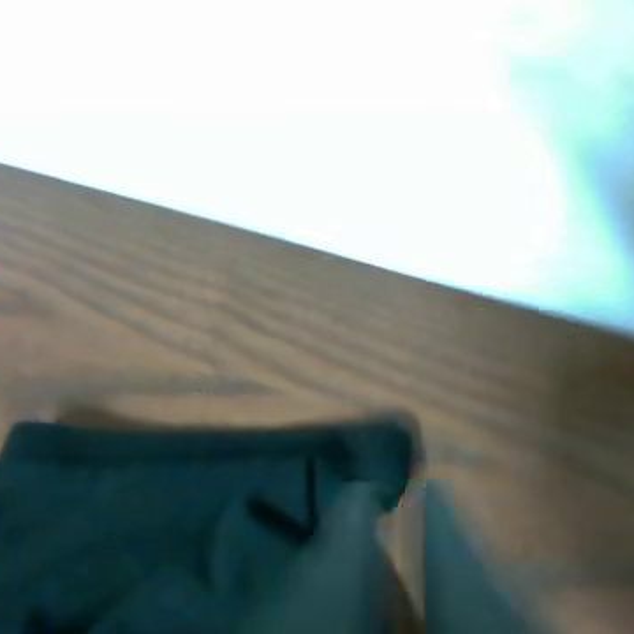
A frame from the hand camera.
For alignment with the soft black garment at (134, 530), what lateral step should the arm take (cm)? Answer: Should be 8.9 cm left.
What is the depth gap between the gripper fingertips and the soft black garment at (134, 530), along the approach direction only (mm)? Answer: 75 mm more.
